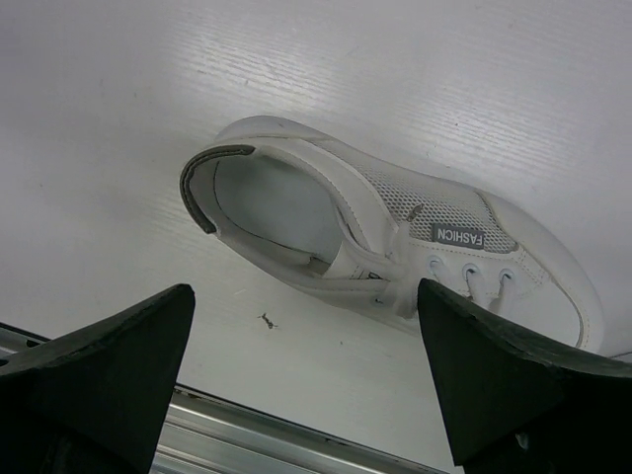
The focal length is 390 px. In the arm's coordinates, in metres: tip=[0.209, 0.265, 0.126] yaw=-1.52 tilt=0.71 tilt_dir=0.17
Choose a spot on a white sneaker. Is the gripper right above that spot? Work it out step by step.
White sneaker: pixel (348, 226)
Where the gripper would land: (315, 264)
Gap right in the image ≈ 0.016 m
Gap up in the image ≈ 0.020 m
Image right, in the arm's axes = (cos(yaw), sin(yaw)) = (cos(-1.52), sin(-1.52)) = (0.051, -0.999)
Image up, in the arm's axes = (-sin(yaw), cos(yaw)) = (0.999, 0.051)
Move = gap right · image right + gap up · image up = 0.016 · (0.051, -0.999) + 0.020 · (0.999, 0.051) = (0.021, -0.015) m
Target = tip + move = (0.209, 0.265) + (0.021, -0.015) = (0.230, 0.250) m
Distance to move = √(0.021² + (-0.015)²) = 0.026 m
Lined up (within 0.02 m)? 0.026 ≥ 0.02, so no
